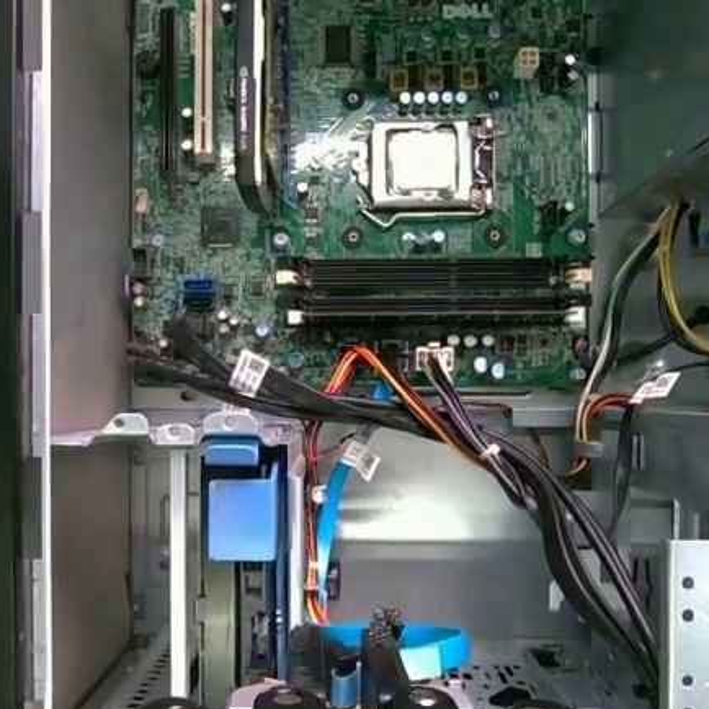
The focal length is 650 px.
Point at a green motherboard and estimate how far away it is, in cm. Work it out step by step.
Pixel: (360, 170)
Edge pixels: (134, 194), (587, 194)
Size in the image = 587 - 134 = 453 px
Physical size ≈ 24.2 cm
Depth = focal length × physical size / size in the image = 650 × 24.2 / 453 = 34.7 cm
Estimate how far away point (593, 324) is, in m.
0.342
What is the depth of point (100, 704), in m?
0.271
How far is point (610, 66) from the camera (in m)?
0.337
